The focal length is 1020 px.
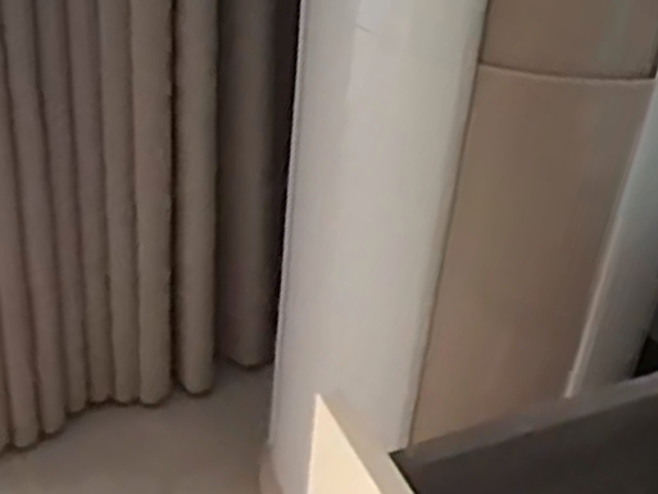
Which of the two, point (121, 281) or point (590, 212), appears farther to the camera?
point (121, 281)

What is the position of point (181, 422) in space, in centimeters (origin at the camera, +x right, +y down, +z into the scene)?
(-16.8, 20.1, 117.6)

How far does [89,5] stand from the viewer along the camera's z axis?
944 millimetres

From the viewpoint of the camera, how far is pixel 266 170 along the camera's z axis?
3.667 feet

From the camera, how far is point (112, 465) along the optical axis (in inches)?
44.43

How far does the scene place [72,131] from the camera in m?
0.994

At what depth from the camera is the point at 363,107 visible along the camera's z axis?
0.831 meters

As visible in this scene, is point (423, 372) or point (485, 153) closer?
point (485, 153)

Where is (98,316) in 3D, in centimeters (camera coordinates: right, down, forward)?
(-24.9, 7.5, 111.8)

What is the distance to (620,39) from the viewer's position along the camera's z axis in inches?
30.48

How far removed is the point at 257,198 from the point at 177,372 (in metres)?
0.228

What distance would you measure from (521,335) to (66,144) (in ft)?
1.537

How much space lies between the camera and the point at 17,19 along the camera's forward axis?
0.903m

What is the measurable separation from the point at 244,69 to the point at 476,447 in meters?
0.529

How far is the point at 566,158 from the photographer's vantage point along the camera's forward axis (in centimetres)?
82.8

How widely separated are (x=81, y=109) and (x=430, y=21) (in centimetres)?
37.8

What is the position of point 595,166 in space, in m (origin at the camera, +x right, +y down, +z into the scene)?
(0.226, -0.068, 0.854)

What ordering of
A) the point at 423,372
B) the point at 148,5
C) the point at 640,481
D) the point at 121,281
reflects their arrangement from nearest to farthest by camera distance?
the point at 640,481
the point at 423,372
the point at 148,5
the point at 121,281

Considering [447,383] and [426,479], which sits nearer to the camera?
[426,479]

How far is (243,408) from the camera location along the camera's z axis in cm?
118.5

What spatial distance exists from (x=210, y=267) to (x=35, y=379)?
0.722 ft

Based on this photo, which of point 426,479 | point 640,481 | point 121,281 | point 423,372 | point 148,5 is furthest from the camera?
point 121,281

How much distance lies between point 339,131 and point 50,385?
47.0cm
